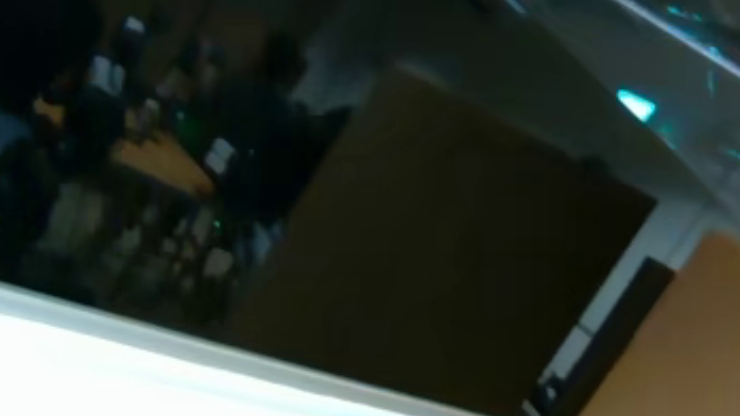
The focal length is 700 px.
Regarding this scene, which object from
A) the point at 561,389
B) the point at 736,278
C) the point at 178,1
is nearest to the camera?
the point at 736,278

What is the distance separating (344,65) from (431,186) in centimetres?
54.8

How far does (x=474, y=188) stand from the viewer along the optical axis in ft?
3.838

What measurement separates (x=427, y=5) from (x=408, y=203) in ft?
2.342

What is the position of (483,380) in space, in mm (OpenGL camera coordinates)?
(174, -268, -1068)

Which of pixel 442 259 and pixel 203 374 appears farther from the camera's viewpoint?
pixel 442 259

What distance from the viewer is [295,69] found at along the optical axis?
1.556 meters

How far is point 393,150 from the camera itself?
1.269 meters

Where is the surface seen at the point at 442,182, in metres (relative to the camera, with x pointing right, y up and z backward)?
(0.124, 0.043, -1.201)

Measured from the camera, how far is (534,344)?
1061mm

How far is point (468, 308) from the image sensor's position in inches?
43.66

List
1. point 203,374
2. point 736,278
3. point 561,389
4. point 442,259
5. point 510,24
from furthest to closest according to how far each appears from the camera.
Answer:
point 510,24 → point 442,259 → point 561,389 → point 736,278 → point 203,374

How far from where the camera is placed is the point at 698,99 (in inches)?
100.94

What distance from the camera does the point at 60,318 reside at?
55.0cm

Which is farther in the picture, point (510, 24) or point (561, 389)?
point (510, 24)

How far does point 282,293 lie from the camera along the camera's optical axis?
1.278 meters

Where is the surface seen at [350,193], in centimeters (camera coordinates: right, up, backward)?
(-3.6, 2.7, -128.2)

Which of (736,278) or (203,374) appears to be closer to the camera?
(203,374)

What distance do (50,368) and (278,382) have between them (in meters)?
0.220

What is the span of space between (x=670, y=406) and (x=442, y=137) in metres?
0.570

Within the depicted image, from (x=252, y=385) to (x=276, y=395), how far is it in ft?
0.108

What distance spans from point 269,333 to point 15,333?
760 mm

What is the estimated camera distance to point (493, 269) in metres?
1.112
